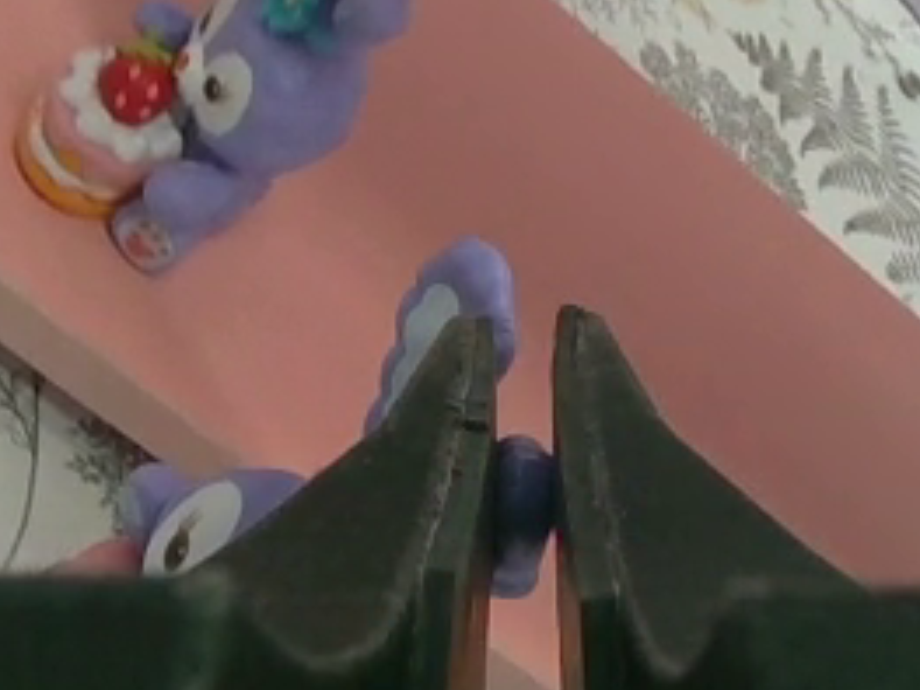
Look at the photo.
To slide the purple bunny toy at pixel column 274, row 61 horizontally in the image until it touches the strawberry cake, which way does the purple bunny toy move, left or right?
Left.
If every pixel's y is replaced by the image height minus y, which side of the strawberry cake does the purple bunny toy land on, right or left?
Right.
